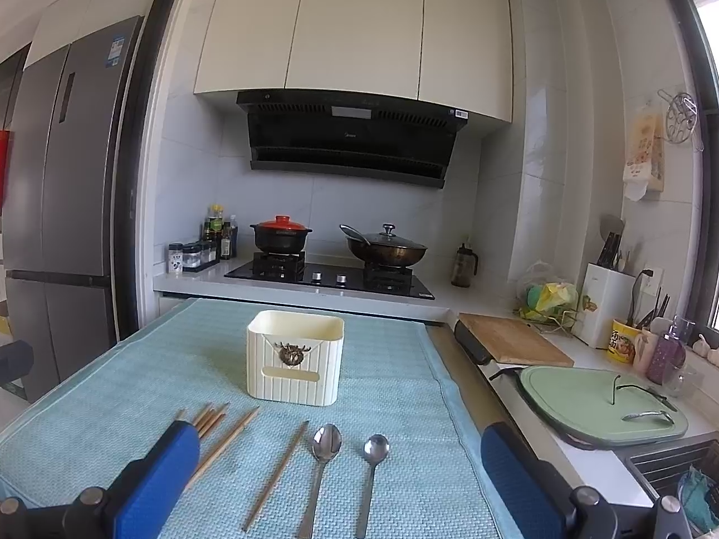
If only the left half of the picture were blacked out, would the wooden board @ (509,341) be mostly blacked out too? no
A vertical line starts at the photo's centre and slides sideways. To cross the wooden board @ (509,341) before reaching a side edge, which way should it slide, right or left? right
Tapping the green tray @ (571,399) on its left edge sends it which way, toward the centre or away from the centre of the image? away from the centre
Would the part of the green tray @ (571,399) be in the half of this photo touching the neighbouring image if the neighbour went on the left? no
